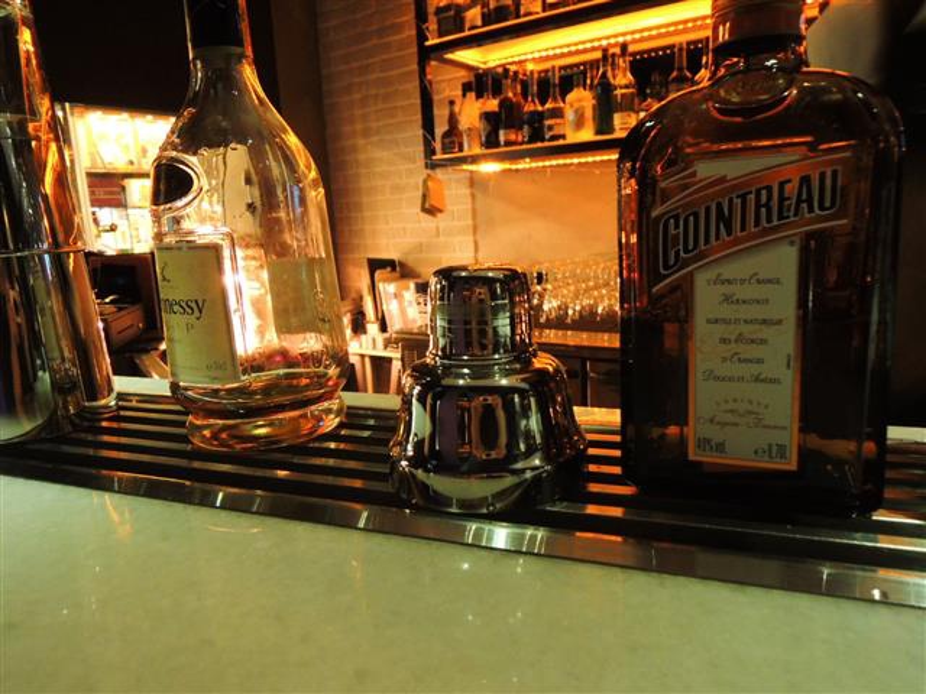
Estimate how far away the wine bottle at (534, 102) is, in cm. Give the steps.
Endpoints: (532, 70), (535, 143)
True size ≈ 28.4 cm
Apparent size = √((535 − 532)² + (143 − 70)²) = 73 px
Focal length ≈ 640 px
Distance = focal length × true size ÷ apparent size = 640 × 28.4 ÷ 73 = 249.0 cm
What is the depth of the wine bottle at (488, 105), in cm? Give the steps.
Endpoints: (489, 71), (490, 148)
True size ≈ 31.2 cm
Apparent size = √((490 − 489)² + (148 − 71)²) = 77 px
Distance = focal length × true size ÷ apparent size = 640 × 31.2 ÷ 77 = 259.3 cm
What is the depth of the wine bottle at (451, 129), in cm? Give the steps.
Endpoints: (450, 98), (453, 153)
True size ≈ 23.4 cm
Apparent size = √((453 − 450)² + (153 − 98)²) = 55 px
Distance = focal length × true size ÷ apparent size = 640 × 23.4 ÷ 55 = 272.3 cm
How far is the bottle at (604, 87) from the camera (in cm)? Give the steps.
Endpoints: (604, 49), (604, 135)
True size ≈ 31.0 cm
Apparent size = 135 − 49 = 86 px
Distance = focal length × true size ÷ apparent size = 640 × 31.0 ÷ 86 = 230.7 cm
